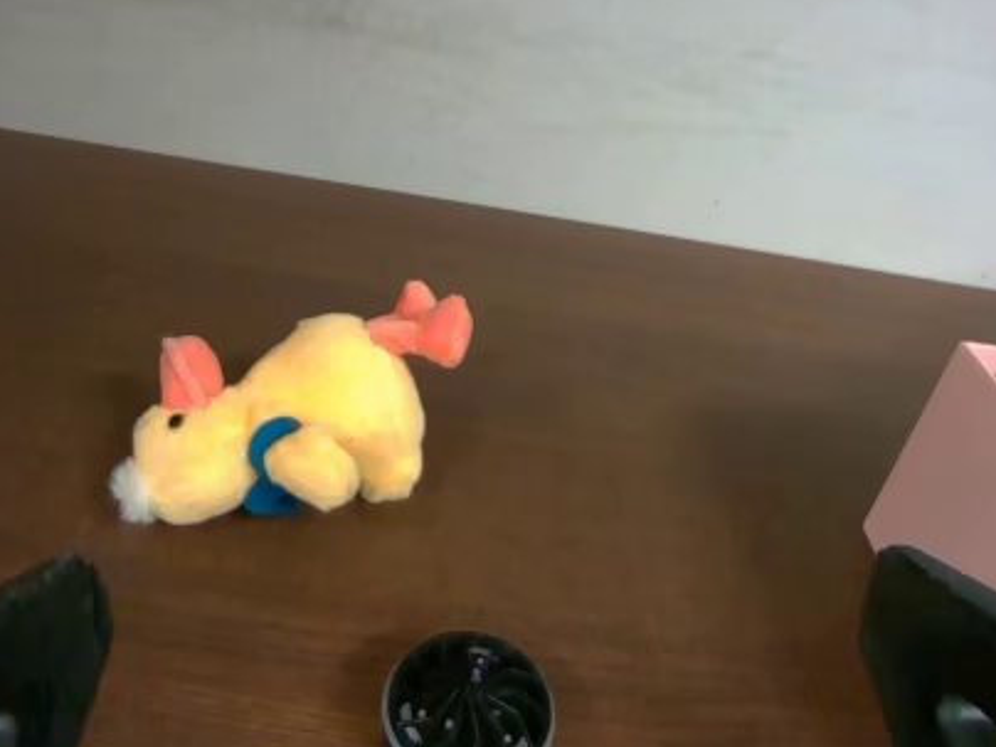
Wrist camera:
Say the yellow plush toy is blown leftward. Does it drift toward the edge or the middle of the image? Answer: the edge
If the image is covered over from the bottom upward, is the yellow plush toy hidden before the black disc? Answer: no
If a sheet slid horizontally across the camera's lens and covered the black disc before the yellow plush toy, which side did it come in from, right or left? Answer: right
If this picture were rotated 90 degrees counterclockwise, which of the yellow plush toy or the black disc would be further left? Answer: the yellow plush toy
